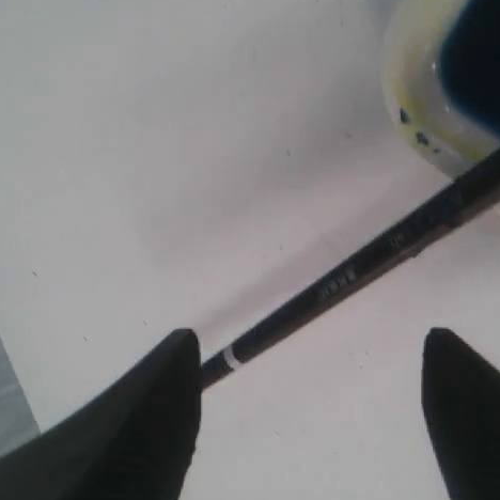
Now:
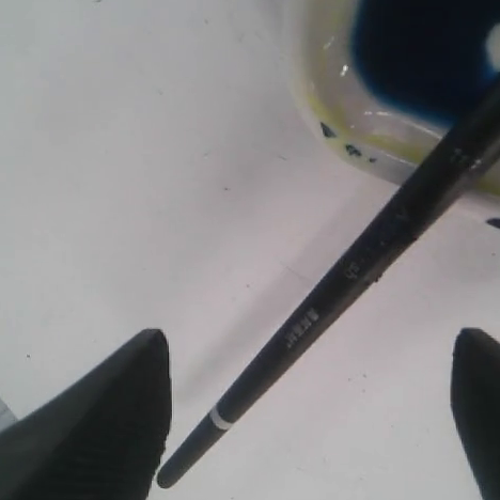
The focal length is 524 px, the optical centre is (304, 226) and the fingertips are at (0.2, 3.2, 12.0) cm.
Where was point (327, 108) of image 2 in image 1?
[409, 97]
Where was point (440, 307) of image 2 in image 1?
[456, 297]
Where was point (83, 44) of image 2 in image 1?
out of view
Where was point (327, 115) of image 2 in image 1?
[408, 104]
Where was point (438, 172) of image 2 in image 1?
[498, 167]
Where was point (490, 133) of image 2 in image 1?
out of view
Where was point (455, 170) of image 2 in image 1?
out of view
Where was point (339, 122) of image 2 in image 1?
[416, 112]
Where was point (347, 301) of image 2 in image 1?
[385, 267]
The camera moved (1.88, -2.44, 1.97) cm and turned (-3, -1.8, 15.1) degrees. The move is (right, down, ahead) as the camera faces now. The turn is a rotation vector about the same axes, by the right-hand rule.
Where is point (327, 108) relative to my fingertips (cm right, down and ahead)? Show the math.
In image 1: (409, 97)
Lens distortion: small
Corrected for the turn = (409, 97) rotated by (3, 1.8, -15.1) degrees = (386, 41)
Parallax in y = 41 − 108 = -67 px
Pixels from centre = 41 − 226 = -185 px
Depth = (focal length × move down − pixels from centre × move ahead) / parallax = (524 × (-2.44) − (-185) × 1.97) / (-67) = (-1278.56 − (-364.45)) / (-67) = -914.11 / (-67) = 13.6 cm
Right of the camera = (x − centre x) × depth / focal length = (327 − 304) × 13.6 / 524 = 0.6 cm
Down from the camera = (y − centre y) × depth / focal length = (108 − 226) × 13.6 / 524 = -3.1 cm
From the fingertips = (right, down, depth) − fingertips = (0.6, -3.1, 13.6) − (0.2, 3.2, 12.0) = (0.4, -6.3, 1.6) cm
Between the fingers? no
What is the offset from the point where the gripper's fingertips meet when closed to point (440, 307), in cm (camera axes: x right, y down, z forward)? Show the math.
In image 1: (456, 297)
Lens distortion: small
Corrected for the turn = (456, 297) rotated by (3, 1.8, -15.1) degrees = (483, 226)
Parallax in y = 226 − 307 = -81 px
Pixels from centre = 226 − 226 = 0 px
Depth = (focal length × move down − pixels from centre × move ahead) / parallax = (524 × (-2.44) − 0 × 1.97) / (-81) = (-1278.56 − 0) / (-81) = -1278.56 / (-81) = 15.8 cm
Right of the camera = (x − centre x) × depth / focal length = (440 − 304) × 15.8 / 524 = 4.1 cm
Down from the camera = (y − centre y) × depth / focal length = (307 − 226) × 15.8 / 524 = 2.4 cm
From the fingertips = (right, down, depth) − fingertips = (4.1, 2.4, 15.8) − (0.2, 3.2, 12.0) = (3.9, -0.8, 3.8) cm
Between the fingers? no
